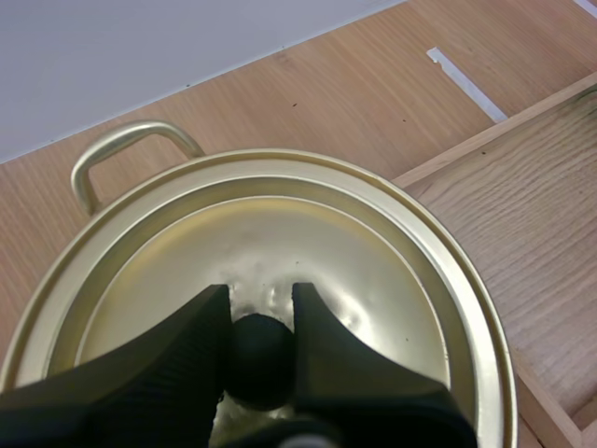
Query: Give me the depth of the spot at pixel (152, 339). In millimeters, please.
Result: 82 millimeters
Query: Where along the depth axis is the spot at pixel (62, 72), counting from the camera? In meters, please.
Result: 0.27 meters
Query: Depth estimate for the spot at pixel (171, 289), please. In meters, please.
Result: 0.14 meters
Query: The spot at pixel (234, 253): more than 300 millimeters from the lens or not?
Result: no
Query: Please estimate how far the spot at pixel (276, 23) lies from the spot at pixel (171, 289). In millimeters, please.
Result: 226 millimeters
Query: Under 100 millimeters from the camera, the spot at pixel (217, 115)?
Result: no
